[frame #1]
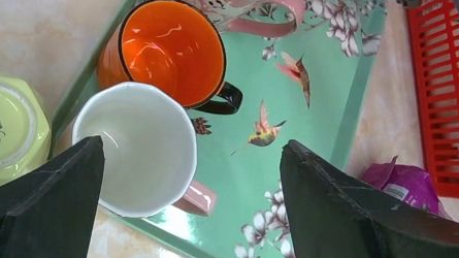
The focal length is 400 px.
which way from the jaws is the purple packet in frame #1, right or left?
right

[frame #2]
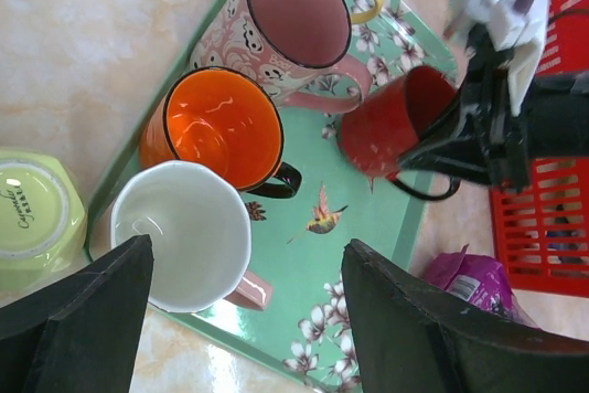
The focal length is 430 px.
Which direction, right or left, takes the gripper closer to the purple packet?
right

